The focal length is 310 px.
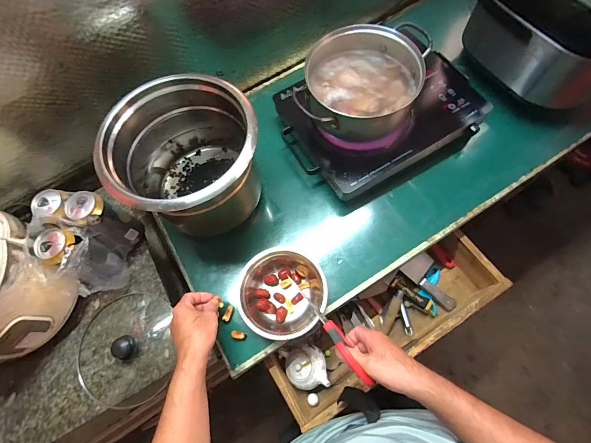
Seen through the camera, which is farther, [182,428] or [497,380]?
[497,380]

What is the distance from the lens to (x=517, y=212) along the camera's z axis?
1.52 meters

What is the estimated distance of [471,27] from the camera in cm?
75.8

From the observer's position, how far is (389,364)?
0.41 metres

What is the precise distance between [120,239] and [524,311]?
1.66 metres

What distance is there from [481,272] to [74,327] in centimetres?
90.0

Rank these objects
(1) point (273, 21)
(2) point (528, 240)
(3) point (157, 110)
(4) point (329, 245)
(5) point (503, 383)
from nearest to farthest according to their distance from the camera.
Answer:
1. (3) point (157, 110)
2. (4) point (329, 245)
3. (1) point (273, 21)
4. (5) point (503, 383)
5. (2) point (528, 240)

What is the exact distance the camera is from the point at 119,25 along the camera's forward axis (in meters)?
0.56

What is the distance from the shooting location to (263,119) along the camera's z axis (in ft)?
2.61

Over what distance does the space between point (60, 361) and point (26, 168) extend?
0.44 m

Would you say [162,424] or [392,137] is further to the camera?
[392,137]

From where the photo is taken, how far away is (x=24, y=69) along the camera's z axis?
0.54 metres

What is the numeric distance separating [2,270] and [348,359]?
0.56 m

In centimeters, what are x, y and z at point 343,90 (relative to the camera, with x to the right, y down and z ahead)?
(9.8, -26.9, 63.5)

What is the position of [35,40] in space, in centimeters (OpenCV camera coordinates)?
(-43.2, -30.1, 51.4)

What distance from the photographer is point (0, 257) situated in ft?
1.61

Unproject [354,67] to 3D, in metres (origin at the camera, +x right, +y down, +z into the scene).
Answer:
(0.128, -0.332, 0.664)

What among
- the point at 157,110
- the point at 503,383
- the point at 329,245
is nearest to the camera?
the point at 157,110

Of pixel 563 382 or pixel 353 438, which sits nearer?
pixel 353 438

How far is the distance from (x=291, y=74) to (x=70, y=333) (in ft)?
2.69

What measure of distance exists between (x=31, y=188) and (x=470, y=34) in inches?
44.73

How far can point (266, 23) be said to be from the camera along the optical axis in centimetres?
73.4

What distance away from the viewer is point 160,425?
1.240 feet
